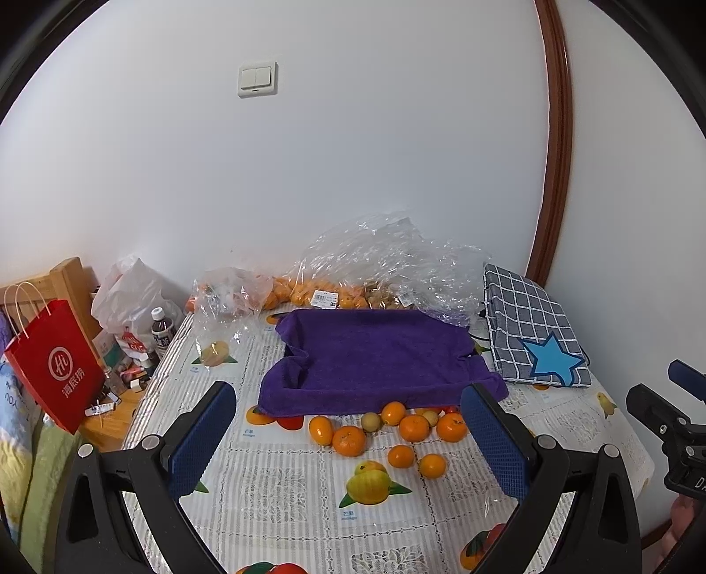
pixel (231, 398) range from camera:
10.4 cm
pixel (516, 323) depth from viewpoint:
51.5 cm
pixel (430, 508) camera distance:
24.3 cm
